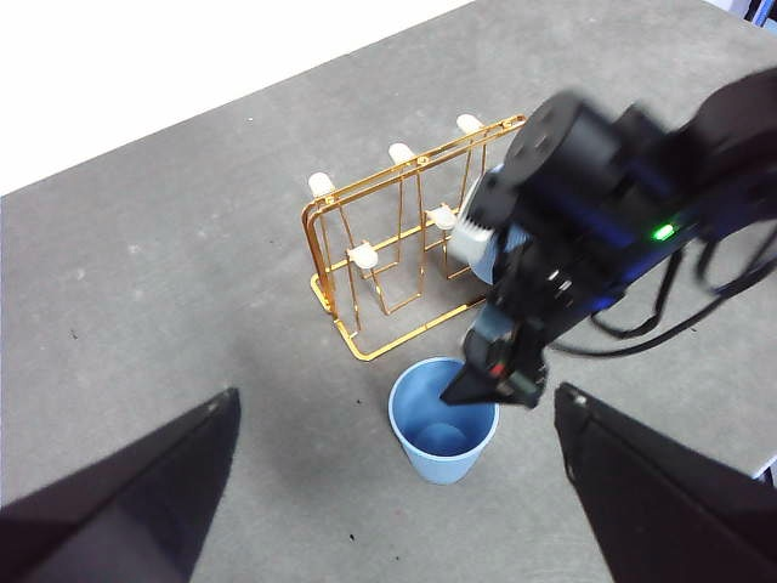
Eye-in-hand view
To center the upright cup at (444, 422) on the tool axis, the gripper moves 4 centimetres to the right and 22 centimetres down.
Measured along the approach axis, the fingertips are short of the upright cup at (444, 422) by 32 centimetres.
The straight-line distance between the gripper tips and the rack at (361, 255) is 33 centimetres.
